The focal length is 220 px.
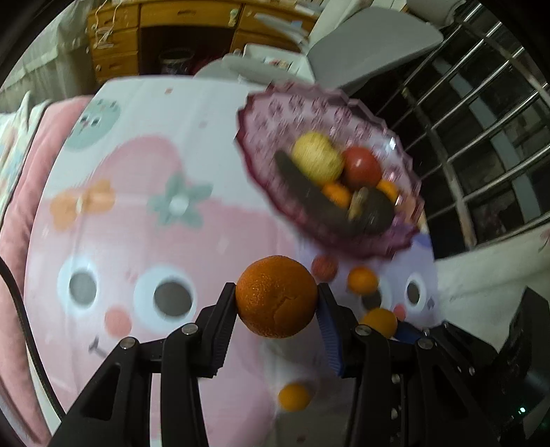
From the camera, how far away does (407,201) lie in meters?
0.27

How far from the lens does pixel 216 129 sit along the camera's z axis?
28.2cm

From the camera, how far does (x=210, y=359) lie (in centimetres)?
6.3

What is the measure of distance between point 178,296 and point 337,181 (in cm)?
22.8

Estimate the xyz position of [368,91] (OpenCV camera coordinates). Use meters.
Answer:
(0.373, -0.534, 0.693)

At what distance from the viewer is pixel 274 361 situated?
0.645ft

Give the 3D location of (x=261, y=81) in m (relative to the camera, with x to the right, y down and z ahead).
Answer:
(-0.025, -0.275, 0.352)

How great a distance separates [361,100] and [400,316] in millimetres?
820

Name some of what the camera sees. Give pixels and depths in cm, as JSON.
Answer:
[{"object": "small orange fruit", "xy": [294, 397], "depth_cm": 16.4}]

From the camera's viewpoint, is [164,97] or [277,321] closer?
[277,321]

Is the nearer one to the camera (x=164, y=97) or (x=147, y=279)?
(x=147, y=279)

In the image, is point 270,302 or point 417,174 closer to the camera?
point 270,302

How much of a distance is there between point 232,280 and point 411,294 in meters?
0.28

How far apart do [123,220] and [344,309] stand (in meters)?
0.23

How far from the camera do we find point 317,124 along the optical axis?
31.6 cm

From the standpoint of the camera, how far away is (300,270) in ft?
0.36

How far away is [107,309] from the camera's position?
161 mm

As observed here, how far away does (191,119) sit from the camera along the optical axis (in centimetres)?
27.6
